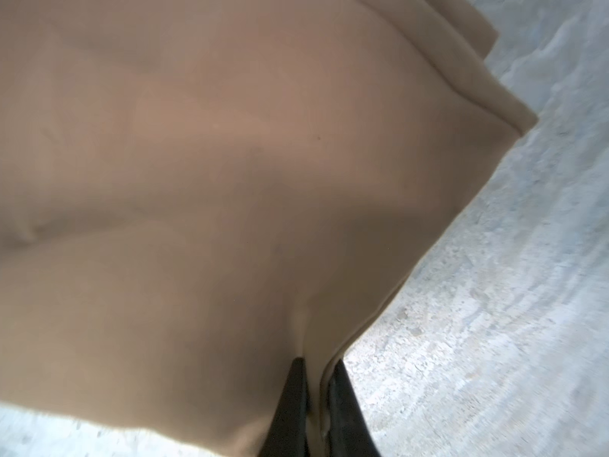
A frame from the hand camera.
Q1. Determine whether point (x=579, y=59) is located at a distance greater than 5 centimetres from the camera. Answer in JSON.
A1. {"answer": true}

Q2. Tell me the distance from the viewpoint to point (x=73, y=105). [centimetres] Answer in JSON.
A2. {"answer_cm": 8.3}

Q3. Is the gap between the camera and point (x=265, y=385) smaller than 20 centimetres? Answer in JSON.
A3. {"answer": true}

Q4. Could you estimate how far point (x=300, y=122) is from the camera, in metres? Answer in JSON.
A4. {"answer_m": 0.097}

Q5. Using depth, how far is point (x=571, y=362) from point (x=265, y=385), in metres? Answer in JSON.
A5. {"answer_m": 0.202}

